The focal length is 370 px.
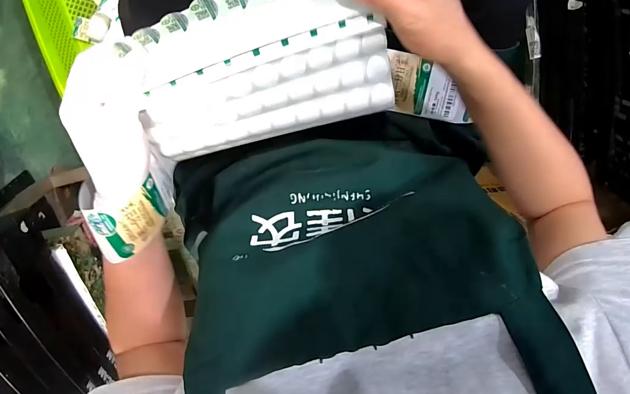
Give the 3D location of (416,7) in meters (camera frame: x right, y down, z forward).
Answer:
(0.072, -0.122, 0.214)

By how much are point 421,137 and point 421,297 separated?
0.23 metres

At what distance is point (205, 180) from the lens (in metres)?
0.41

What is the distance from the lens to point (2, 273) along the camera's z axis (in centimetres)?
31.1

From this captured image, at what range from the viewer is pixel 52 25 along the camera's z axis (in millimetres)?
694

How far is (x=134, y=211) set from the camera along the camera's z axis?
0.26m

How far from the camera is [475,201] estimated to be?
0.26m

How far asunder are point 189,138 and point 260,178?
9.8cm

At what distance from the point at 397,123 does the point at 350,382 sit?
0.27 metres

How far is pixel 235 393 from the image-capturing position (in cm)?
20.3

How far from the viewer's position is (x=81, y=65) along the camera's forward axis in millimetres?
198

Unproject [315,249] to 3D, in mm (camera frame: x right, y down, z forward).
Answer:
(1, 38, 261)

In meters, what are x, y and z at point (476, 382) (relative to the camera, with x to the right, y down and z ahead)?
(0.096, 0.105, 0.177)

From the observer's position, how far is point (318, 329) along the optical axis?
211 mm

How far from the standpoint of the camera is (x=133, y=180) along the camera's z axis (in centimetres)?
24.2
